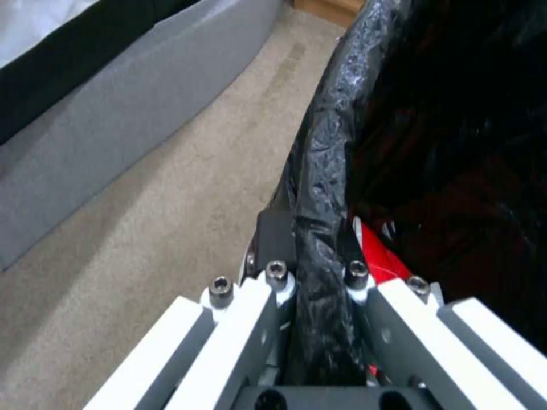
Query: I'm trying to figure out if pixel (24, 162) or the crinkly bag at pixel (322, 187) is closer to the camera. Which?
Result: crinkly bag at pixel (322, 187)
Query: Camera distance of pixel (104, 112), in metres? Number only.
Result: 0.489
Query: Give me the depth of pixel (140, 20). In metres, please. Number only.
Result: 0.495
